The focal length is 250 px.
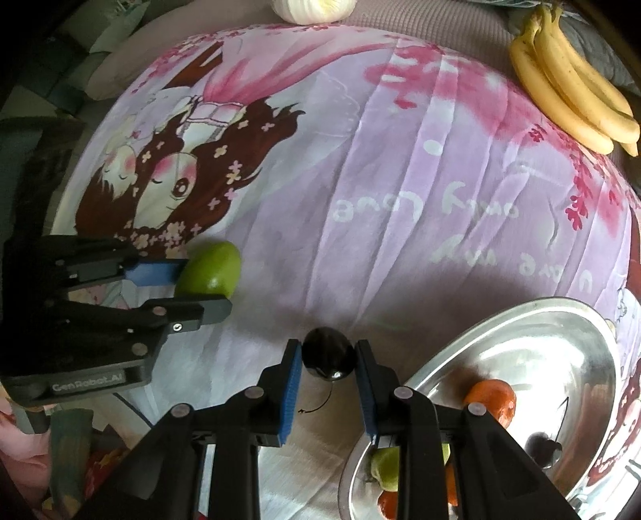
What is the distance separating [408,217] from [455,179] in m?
0.046

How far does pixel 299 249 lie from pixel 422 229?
76mm

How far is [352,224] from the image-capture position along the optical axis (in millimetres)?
147

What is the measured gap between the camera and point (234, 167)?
170mm

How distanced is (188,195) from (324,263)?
135 millimetres

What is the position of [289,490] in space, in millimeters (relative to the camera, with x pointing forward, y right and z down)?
(135, -26, 159)

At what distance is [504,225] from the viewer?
0.129 m

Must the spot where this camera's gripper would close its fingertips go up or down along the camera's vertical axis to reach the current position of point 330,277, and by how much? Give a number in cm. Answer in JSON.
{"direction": "up", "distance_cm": 3.8}

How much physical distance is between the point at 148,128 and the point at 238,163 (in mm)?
173

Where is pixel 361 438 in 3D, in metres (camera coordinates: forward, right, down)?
(0.107, 0.019, 0.082)

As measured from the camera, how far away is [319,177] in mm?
154

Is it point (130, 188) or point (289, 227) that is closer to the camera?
point (289, 227)

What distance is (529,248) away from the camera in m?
0.125

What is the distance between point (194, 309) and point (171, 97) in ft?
0.934

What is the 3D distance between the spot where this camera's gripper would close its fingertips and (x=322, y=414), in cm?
4.9

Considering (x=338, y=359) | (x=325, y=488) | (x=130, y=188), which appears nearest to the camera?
(x=338, y=359)

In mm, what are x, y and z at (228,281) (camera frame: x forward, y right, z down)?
(140, -57, 1)

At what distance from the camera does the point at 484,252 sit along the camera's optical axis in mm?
131

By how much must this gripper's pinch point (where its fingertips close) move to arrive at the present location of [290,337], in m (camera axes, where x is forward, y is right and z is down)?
(0.019, -0.022, -0.001)

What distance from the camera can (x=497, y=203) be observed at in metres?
0.131

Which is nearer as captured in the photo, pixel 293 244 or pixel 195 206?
pixel 293 244

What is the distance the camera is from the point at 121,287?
7.27 inches

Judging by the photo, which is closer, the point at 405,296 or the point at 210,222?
the point at 405,296

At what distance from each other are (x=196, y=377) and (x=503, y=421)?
20.7 cm

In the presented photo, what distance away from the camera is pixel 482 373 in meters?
0.123

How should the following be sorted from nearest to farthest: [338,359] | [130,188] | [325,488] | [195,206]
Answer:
[338,359] < [325,488] < [195,206] < [130,188]

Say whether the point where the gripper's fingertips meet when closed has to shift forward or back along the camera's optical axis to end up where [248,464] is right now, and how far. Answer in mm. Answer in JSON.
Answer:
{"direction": "back", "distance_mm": 84}
